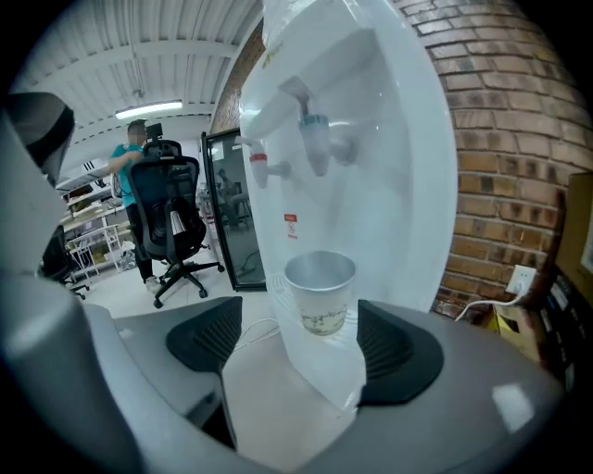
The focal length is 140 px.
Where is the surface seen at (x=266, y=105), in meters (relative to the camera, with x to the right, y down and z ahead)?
(-0.045, -0.184, 0.157)

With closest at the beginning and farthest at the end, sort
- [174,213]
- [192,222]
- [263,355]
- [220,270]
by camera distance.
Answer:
[263,355] → [174,213] → [192,222] → [220,270]

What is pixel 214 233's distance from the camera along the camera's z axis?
136.8 centimetres

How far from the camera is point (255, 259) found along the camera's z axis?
0.869 metres

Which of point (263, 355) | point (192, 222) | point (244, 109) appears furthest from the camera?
point (192, 222)

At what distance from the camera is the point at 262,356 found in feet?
1.552

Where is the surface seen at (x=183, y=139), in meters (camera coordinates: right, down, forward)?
(-2.472, -2.046, 2.195)

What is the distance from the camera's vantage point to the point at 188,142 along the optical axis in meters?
2.303

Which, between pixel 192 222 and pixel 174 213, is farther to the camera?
pixel 192 222

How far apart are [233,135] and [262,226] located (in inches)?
28.16

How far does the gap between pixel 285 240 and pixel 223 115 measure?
2.333 meters

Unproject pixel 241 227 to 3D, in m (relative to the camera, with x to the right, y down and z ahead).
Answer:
(-0.338, -0.036, 0.806)

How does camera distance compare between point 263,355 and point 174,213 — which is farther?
point 174,213

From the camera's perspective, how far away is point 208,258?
136.6cm

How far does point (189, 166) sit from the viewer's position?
2.596 ft

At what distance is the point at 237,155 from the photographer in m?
0.685

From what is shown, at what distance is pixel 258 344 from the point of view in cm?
52.8

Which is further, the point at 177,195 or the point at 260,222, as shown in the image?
the point at 177,195

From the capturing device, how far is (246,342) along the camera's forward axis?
1.774 feet

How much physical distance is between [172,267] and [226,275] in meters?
0.459

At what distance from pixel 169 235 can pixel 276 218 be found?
0.907m

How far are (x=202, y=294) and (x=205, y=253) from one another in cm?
82.3

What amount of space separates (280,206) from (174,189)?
0.983 metres
